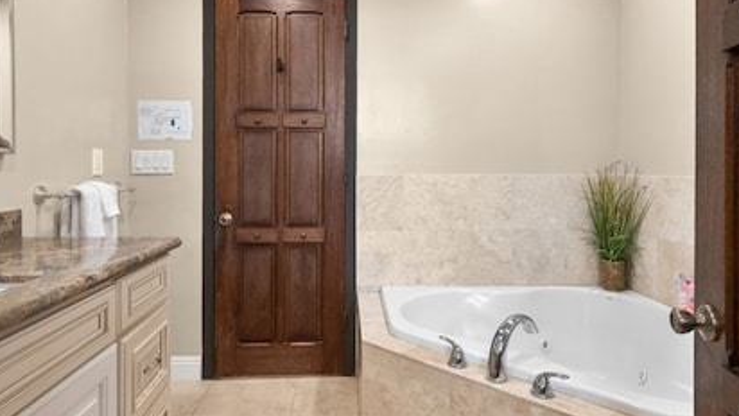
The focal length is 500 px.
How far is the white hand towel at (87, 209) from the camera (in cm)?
194.9
